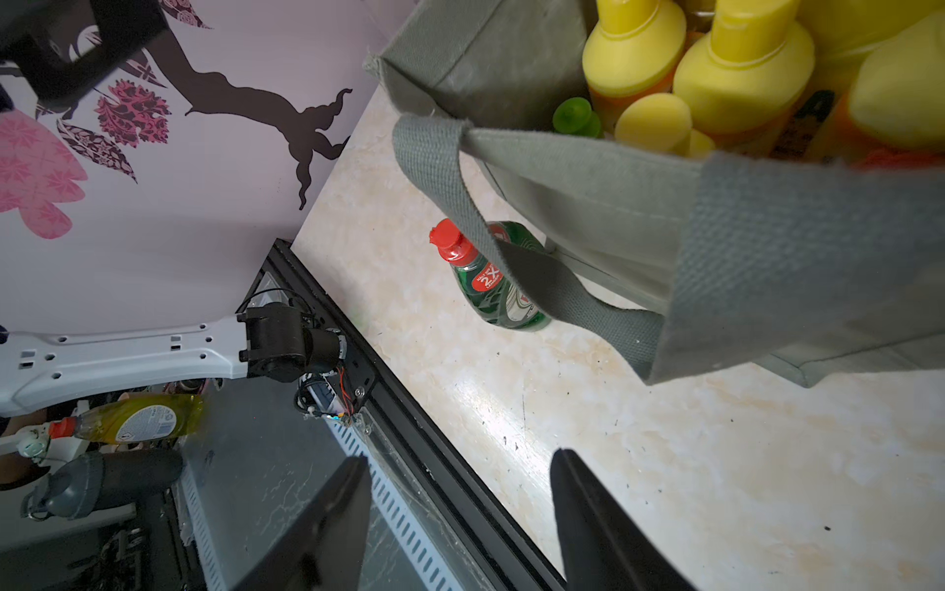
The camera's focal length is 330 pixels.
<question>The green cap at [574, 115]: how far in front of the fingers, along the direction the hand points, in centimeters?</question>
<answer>16.6 centimeters.</answer>
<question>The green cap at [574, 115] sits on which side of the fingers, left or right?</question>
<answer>Right.</answer>
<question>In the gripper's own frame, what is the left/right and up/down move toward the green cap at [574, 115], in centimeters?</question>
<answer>6.9 centimeters right, then 8.3 centimeters up.</answer>
